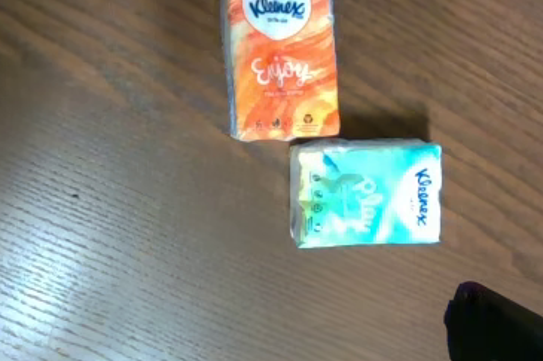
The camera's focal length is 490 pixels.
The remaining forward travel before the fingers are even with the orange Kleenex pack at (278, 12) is 6 inches.
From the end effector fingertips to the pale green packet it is 6 inches.
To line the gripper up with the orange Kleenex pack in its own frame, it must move 1 inch up.
